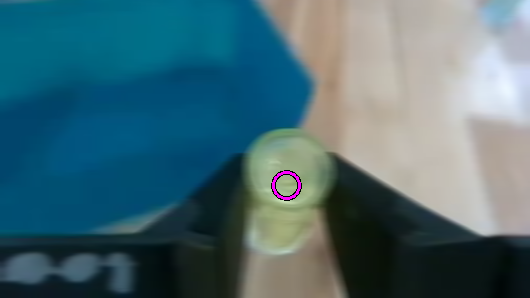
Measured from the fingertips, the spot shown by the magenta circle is 2 cm away.
